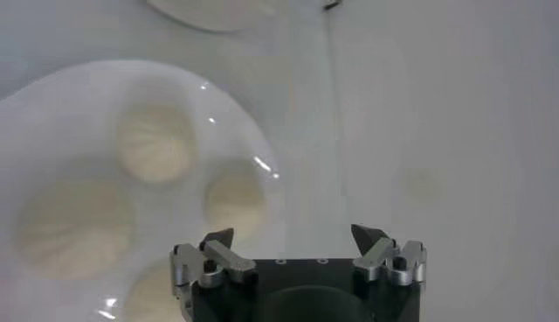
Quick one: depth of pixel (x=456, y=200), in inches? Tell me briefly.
From the viewpoint of this photo, pixel (x=456, y=200) is 16.9 in away.

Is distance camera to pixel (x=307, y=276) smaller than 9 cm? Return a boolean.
False

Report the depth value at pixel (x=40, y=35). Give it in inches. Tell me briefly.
In camera coordinates, pixel (x=40, y=35) has a depth of 9.8 in.

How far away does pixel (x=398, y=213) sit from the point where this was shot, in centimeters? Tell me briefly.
Pixel (x=398, y=213) appears at a camera distance of 48.9 cm.

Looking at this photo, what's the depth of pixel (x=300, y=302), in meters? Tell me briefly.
Pixel (x=300, y=302) sits 0.130 m from the camera.

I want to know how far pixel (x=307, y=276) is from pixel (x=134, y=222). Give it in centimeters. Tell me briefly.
Pixel (x=307, y=276) and pixel (x=134, y=222) sit about 20.4 cm from each other.

